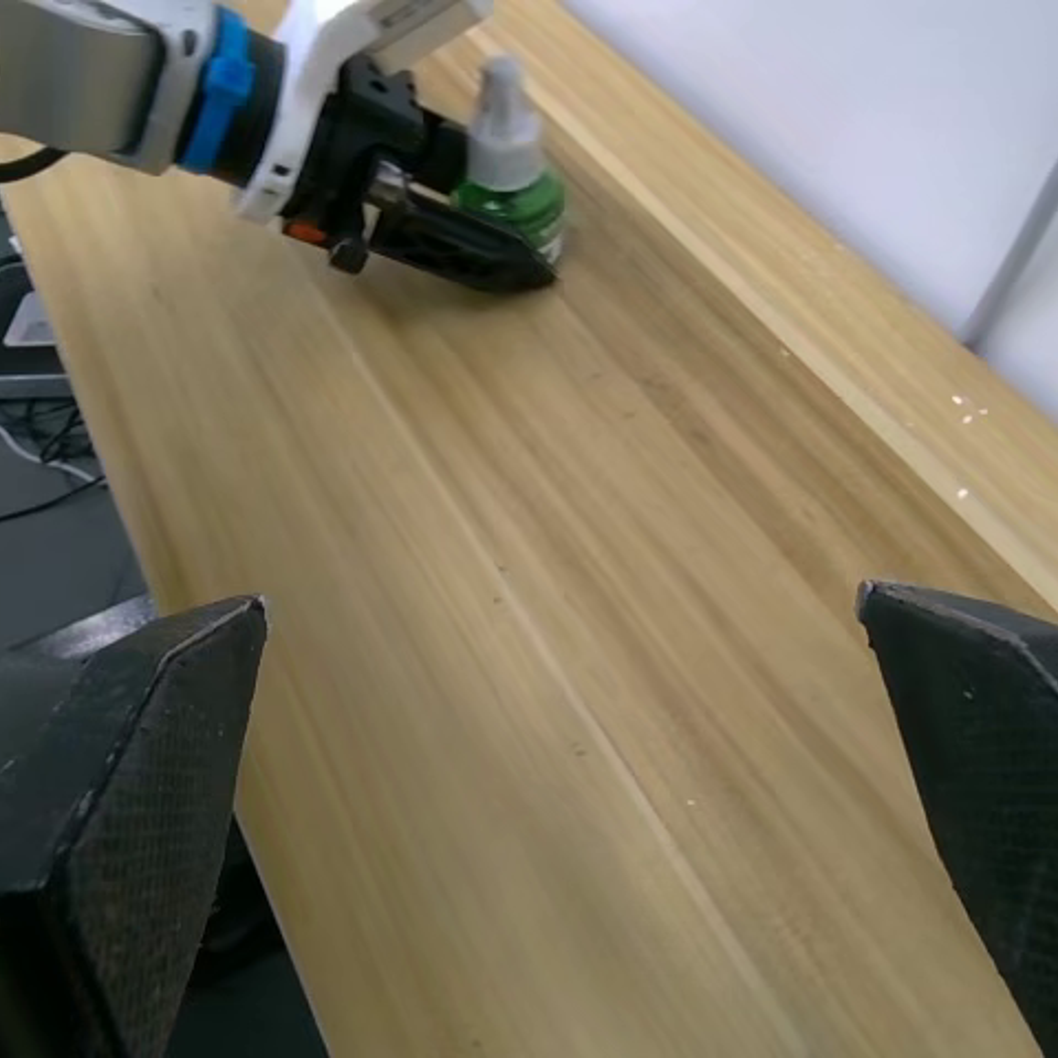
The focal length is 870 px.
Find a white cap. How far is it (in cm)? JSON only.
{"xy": [505, 131], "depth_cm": 31.5}
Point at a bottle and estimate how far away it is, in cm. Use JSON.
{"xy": [510, 186], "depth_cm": 32.6}
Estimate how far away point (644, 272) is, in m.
0.339
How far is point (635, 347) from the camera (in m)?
0.318
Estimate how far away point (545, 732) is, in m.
0.245
